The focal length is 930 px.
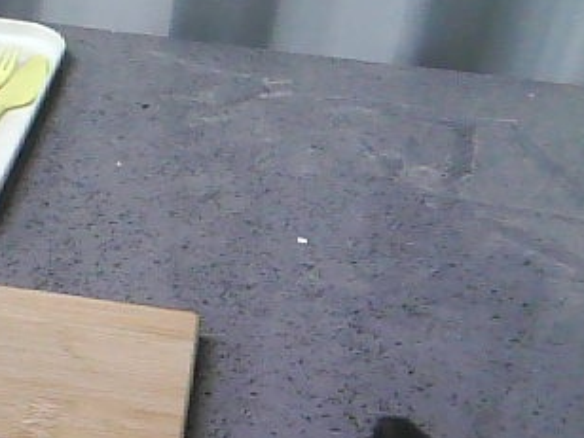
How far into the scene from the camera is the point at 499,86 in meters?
0.691

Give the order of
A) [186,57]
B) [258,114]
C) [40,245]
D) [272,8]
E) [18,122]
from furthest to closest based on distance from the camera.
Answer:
1. [272,8]
2. [186,57]
3. [258,114]
4. [18,122]
5. [40,245]

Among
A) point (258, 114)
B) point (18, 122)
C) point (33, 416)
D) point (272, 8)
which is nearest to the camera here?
point (33, 416)

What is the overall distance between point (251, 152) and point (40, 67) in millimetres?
155

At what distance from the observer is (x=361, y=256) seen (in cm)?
48.4

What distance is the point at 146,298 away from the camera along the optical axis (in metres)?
0.428

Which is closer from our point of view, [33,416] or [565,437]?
[33,416]

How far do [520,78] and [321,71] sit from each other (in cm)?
14.8

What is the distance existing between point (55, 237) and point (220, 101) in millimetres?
192

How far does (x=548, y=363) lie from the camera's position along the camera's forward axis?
1.423ft

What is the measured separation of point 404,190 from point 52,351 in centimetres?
25.4

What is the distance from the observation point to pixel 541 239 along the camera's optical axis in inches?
20.57

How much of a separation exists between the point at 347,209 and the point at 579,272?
0.399 ft

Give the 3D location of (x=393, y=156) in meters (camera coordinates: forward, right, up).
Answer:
(0.582, 0.061, 0.038)

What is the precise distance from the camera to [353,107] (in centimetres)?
63.1

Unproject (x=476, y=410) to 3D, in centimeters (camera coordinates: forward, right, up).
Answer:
(40.1, 7.6, -8.0)

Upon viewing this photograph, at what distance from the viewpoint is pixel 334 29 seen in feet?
2.383

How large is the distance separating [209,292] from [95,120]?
17.8 cm

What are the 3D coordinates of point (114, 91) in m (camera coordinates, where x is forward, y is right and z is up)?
(0.601, -0.115, 0.083)

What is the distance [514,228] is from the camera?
0.528m

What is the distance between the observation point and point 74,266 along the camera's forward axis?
1.442 feet

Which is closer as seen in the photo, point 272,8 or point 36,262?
point 36,262

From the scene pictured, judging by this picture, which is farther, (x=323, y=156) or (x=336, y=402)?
(x=323, y=156)
